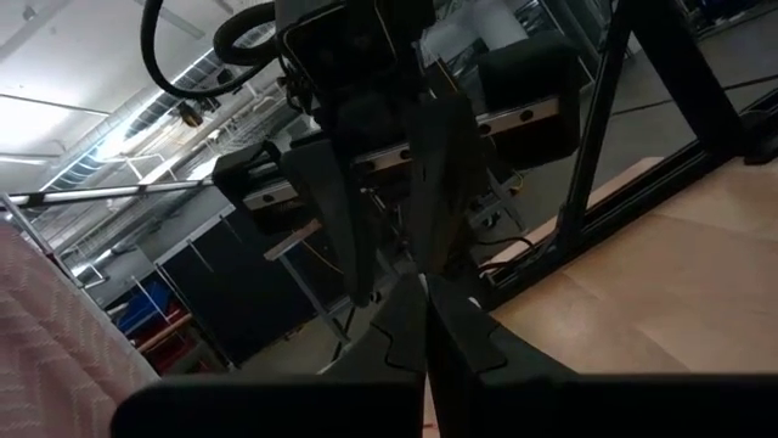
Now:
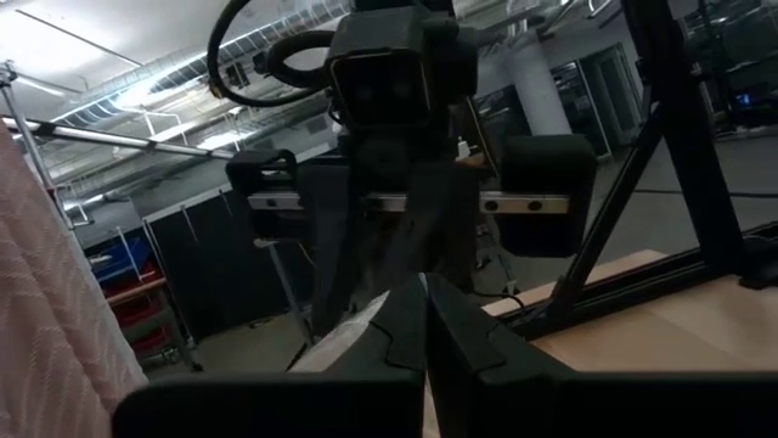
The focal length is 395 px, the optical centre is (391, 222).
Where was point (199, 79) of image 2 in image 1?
[170, 112]
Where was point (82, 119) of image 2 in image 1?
[68, 181]
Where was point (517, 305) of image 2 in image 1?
[526, 246]
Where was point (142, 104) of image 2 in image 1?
[122, 151]
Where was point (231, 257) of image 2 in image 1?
[248, 277]
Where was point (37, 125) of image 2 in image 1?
[25, 198]
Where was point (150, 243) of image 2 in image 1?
[167, 284]
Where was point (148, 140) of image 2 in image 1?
[138, 185]
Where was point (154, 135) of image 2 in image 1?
[143, 179]
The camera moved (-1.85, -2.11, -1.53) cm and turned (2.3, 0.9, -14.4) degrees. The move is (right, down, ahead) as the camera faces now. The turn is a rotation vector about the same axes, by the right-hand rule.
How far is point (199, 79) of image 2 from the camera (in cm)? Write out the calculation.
Match in image 1: (170, 112)
Lens distortion: small
Without the rotation = (170, 112) rotated by (-2.3, -0.9, 14.4) degrees = (197, 76)
Parallax in y = 76 - 79 = -3 px, too small to triangulate
Depth by eye: about 413.4 cm
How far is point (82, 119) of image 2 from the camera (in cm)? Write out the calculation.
Match in image 1: (68, 181)
Lens distortion: small
Without the rotation = (68, 181) rotated by (-2.3, -0.9, 14.4) degrees = (79, 116)
Parallax in x = 79 - 82 = -3 px, too small to triangulate
Depth by eye: about 382.1 cm
